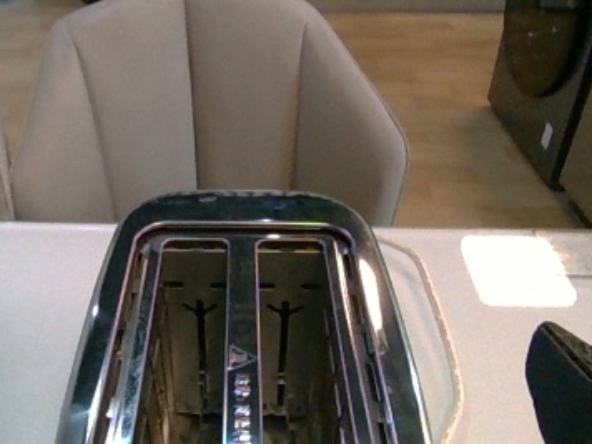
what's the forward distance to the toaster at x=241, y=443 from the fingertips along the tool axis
101 mm along the approach axis.
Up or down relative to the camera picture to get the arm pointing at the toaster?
Down.
